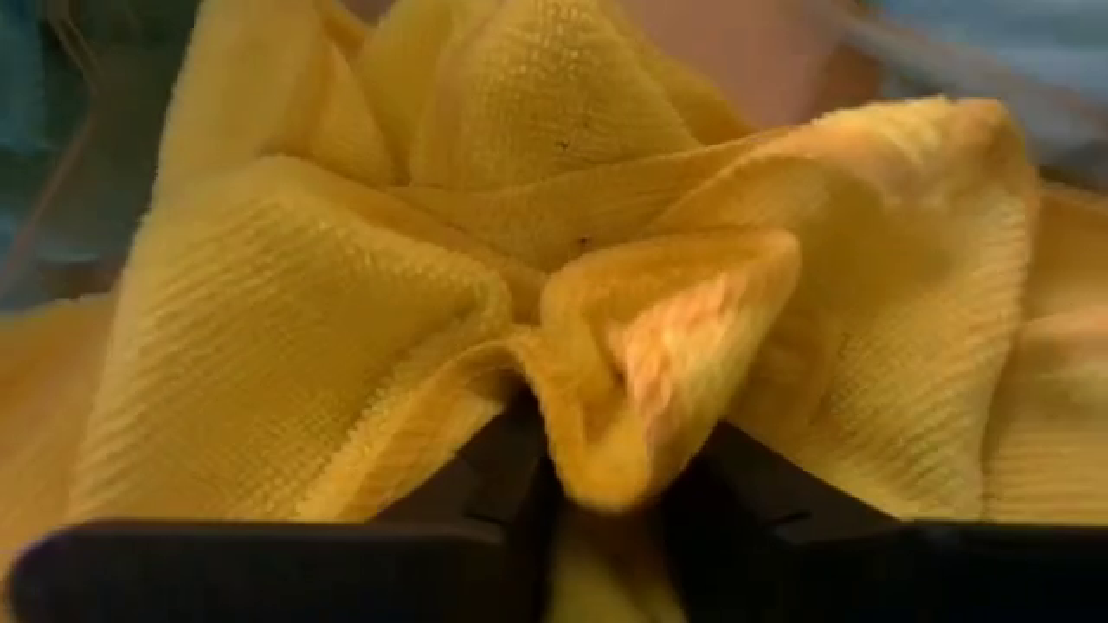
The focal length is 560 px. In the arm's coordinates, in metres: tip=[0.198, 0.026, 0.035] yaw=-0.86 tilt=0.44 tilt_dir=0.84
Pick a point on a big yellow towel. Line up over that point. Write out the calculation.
Big yellow towel: at (478, 210)
Where the gripper would land: (609, 414)
Error right in the image: about -0.026 m
Error up in the image: about 0.041 m
Image right, in the arm's axes = (cos(yaw), sin(yaw)) = (cos(-0.86), sin(-0.86)) = (0.652, -0.758)
Image up, in the arm's axes = (-sin(yaw), cos(yaw)) = (0.758, 0.652)
Move = error right * image right + error up * image up = -0.026 * (0.652, -0.758) + 0.041 * (0.758, 0.652) = (0.014, 0.046) m
New position = tip + move = (0.198, 0.026) + (0.014, 0.046) = (0.212, 0.072) m
Distance to move = sqrt(0.014^2 + 0.046^2) = 0.048 m
Lined up before moving (within 0.02 m)? 0.048 >= 0.02, so no
